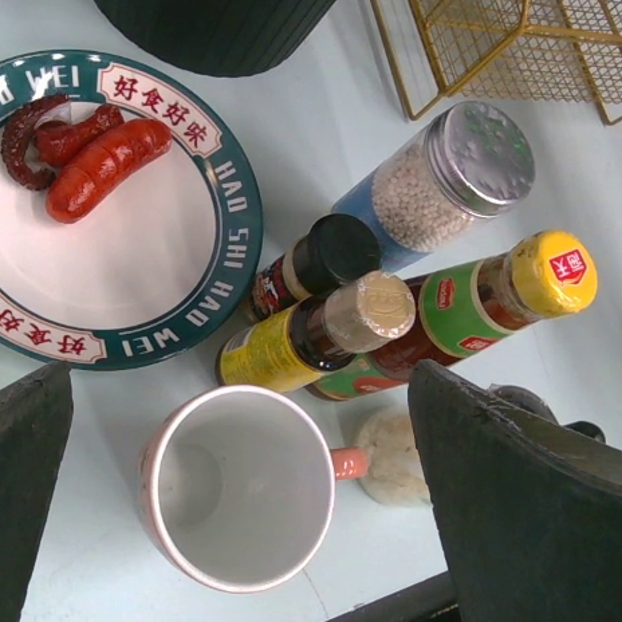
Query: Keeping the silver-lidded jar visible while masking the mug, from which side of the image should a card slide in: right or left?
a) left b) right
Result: a
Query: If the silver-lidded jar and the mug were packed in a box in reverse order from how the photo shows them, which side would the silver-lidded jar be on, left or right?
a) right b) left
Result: b
